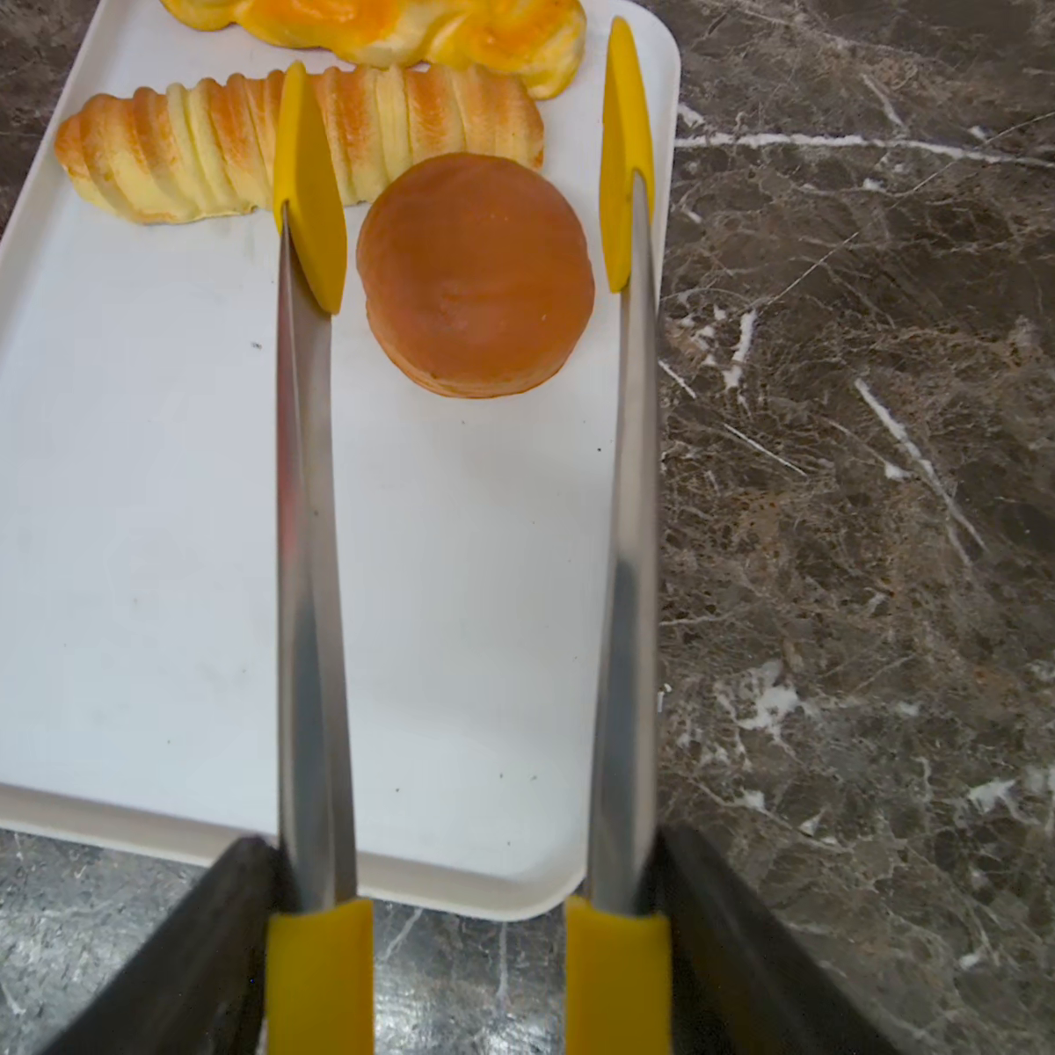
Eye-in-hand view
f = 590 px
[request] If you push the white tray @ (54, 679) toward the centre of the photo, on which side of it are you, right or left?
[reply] left
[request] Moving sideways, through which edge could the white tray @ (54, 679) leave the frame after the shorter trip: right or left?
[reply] left
